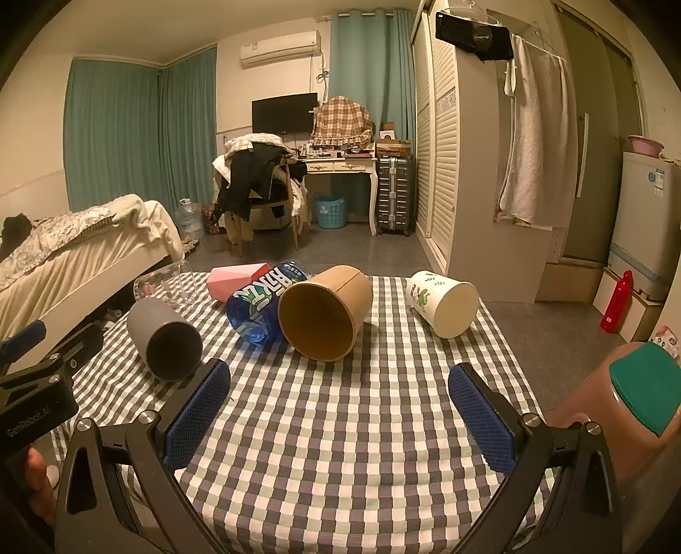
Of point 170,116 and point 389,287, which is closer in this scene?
point 389,287

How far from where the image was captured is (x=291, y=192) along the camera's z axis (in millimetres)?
1812

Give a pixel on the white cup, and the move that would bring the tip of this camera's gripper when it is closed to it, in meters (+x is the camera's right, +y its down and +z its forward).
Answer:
[443,303], offset (0.111, -0.018, 0.141)

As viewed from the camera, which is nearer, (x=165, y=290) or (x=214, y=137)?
(x=165, y=290)

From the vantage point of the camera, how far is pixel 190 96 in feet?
7.464

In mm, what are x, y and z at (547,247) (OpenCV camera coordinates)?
(1125, -210, 1084)

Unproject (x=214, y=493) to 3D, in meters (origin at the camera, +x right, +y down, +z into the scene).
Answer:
(-0.092, 0.152, 0.132)

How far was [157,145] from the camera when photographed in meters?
2.478

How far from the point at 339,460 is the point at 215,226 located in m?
2.862

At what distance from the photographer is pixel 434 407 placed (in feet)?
0.686

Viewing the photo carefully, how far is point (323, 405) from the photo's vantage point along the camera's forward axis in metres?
0.219

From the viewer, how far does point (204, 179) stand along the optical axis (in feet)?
9.118

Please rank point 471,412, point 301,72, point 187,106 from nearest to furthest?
1. point 471,412
2. point 301,72
3. point 187,106

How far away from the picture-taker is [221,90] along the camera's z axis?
2.217 meters

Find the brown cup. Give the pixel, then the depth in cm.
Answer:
[326, 313], 32.3 cm

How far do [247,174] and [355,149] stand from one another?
3.484ft

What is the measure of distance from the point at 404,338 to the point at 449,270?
3.474 ft

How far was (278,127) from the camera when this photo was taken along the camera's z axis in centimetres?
233.1

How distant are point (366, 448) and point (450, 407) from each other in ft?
0.284
